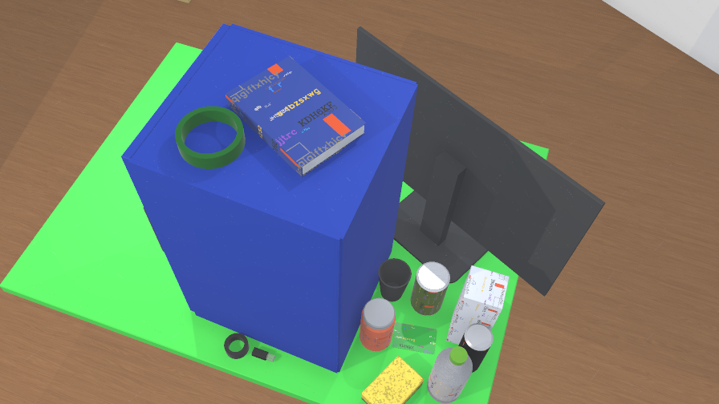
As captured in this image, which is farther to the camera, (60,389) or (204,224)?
(60,389)

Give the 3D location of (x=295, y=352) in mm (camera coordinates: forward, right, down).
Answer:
(1275, -125, 294)

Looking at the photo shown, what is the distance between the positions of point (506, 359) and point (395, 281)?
102.5 cm

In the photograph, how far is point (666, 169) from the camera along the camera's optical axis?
2708 millimetres

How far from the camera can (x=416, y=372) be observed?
125.6 centimetres

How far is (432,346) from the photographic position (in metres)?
1.31

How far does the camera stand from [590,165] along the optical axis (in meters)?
2.71

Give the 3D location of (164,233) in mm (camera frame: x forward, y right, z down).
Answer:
(1048, -313, 51)

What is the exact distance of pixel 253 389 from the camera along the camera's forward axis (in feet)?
7.06

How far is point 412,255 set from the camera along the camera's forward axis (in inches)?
56.25

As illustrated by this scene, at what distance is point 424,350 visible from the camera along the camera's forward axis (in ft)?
4.30

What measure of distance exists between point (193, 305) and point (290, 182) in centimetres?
52.4

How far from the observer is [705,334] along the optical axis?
2313 mm

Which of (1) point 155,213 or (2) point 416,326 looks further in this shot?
(2) point 416,326

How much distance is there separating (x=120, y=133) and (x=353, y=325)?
777mm

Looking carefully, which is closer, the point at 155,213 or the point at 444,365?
the point at 155,213

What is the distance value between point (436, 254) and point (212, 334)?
50.1cm

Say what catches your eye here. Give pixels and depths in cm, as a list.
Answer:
- bottle (449, 374): 114.5 cm
- can (477, 343): 118.2 cm
- monitor (479, 186): 122.5 cm
- card (414, 338): 132.3 cm
